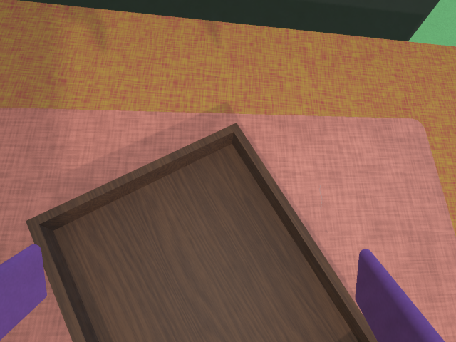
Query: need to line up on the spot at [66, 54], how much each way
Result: 164 millimetres to the left, 100 millimetres up
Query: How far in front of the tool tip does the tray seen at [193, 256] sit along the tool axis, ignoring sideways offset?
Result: Approx. 138 millimetres
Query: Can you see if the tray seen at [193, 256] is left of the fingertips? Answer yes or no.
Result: Yes
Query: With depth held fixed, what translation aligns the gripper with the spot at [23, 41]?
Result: 206 millimetres to the left, 112 millimetres up
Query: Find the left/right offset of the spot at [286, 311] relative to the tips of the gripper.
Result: 43 millimetres to the right
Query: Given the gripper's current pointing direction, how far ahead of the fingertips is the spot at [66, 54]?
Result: Approx. 234 millimetres
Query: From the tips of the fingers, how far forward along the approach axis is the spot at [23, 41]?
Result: Approx. 236 millimetres
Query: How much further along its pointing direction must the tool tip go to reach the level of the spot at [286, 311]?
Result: Approx. 123 millimetres
